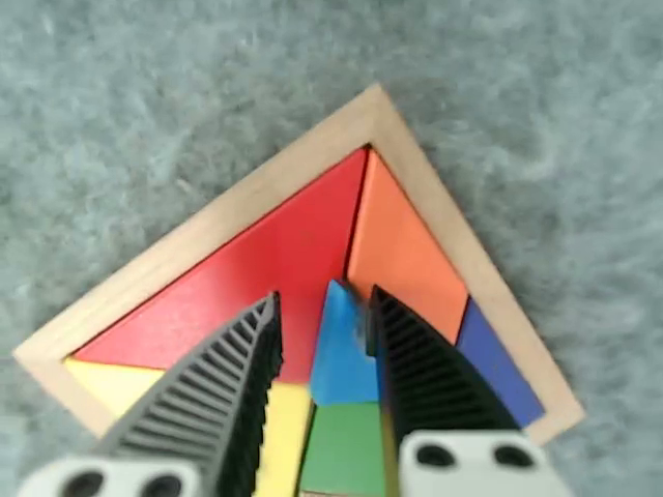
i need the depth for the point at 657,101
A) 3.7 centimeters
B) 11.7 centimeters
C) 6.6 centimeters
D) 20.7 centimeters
B)
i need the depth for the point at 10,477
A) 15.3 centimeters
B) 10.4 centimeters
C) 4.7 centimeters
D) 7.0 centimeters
A)
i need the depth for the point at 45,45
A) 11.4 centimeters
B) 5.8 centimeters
A)
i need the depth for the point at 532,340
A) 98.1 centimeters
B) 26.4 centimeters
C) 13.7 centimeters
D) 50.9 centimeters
C)
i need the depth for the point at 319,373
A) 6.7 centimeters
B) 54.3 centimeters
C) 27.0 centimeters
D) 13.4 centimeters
D)
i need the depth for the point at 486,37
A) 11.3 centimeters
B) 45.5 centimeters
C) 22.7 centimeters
A)
